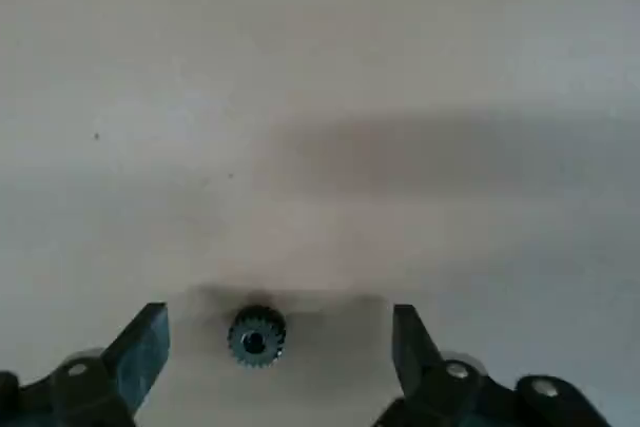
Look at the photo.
- am i left of the gear
Options: Yes | No
- No
- The gear is how far from the camera?
Options: 158 mm | 317 mm | 79 mm
- 158 mm
